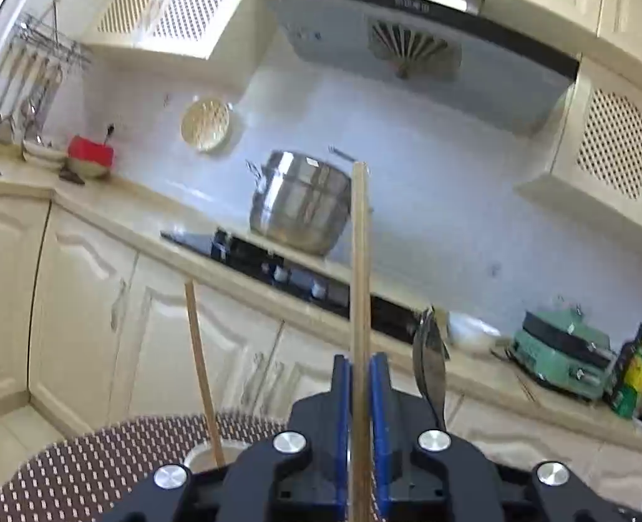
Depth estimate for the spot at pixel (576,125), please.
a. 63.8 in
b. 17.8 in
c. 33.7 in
c.
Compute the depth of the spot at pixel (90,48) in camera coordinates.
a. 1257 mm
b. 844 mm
a.
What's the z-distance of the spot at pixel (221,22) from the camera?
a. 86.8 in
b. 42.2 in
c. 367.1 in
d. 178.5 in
b.
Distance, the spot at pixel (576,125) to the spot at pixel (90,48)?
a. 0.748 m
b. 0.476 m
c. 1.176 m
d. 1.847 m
d.
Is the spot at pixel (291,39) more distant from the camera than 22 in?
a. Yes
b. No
a.
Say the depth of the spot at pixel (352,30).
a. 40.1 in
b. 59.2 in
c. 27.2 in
a.
